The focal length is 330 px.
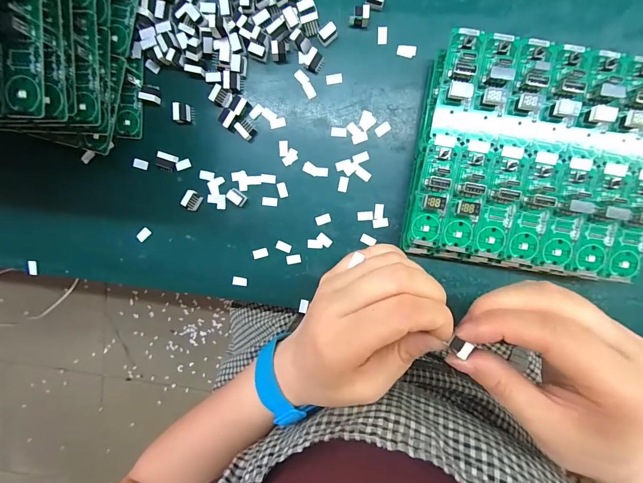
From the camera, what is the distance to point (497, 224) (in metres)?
0.22

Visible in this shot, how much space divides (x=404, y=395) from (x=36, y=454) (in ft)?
4.88

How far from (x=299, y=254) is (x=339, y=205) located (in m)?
0.05

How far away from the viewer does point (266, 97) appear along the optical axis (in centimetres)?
24.9

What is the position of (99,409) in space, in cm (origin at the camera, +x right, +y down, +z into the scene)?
(-73.3, 55.5, 108.8)

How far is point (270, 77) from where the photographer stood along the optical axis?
24.8 centimetres

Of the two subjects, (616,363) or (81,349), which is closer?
(616,363)

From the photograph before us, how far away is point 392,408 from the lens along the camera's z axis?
0.20 m

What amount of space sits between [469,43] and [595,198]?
128 millimetres

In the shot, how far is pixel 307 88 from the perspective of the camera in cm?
24.7

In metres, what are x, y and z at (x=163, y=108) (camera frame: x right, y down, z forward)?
(-0.121, -0.102, 0.253)

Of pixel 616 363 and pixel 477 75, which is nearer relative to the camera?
pixel 616 363

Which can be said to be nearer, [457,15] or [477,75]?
[477,75]

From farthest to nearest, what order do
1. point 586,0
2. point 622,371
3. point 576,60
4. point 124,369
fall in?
point 124,369
point 586,0
point 576,60
point 622,371

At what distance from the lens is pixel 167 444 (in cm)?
27.3

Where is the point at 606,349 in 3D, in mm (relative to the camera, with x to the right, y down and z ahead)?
(120, 46, 139)

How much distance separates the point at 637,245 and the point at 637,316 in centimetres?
6.7

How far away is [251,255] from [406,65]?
0.18m

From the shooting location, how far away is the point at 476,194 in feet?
0.71

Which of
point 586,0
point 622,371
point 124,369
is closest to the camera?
point 622,371

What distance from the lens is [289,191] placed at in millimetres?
255

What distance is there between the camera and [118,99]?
0.24m

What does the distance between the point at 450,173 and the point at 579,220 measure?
8.8 centimetres
